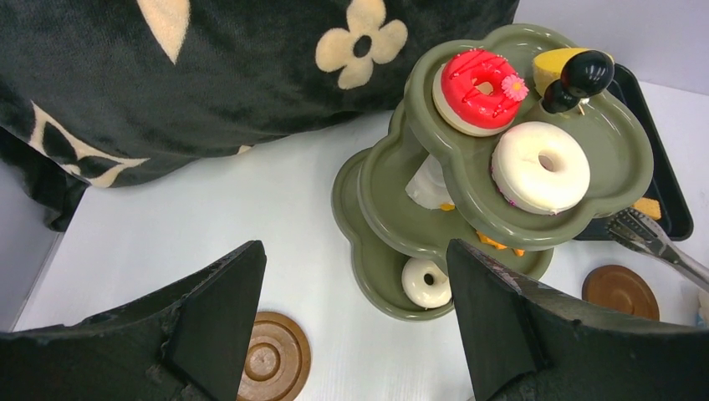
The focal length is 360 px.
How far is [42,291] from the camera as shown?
40.8cm

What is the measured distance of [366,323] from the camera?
449mm

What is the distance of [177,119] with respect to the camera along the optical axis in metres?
0.359

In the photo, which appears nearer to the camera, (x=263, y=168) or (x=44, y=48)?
(x=44, y=48)

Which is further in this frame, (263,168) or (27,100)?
(263,168)

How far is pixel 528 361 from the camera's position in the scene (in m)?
0.078

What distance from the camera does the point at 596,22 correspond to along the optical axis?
0.596 metres

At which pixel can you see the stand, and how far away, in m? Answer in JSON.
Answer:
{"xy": [609, 158], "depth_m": 0.292}

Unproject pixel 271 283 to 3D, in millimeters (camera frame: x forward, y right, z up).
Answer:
(449, -111, -102)

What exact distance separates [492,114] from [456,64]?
4.6cm

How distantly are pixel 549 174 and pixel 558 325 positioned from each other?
0.664 ft

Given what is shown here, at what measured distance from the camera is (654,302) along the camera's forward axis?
50.9cm

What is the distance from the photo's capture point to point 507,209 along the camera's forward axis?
0.255 metres

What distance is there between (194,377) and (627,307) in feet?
1.965

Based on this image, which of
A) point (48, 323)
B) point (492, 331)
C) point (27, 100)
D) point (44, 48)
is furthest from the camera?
point (48, 323)

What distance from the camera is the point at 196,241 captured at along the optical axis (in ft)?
1.491

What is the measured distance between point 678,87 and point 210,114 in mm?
847

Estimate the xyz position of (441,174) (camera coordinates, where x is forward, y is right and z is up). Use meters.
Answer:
(0.311, 0.070, 0.024)
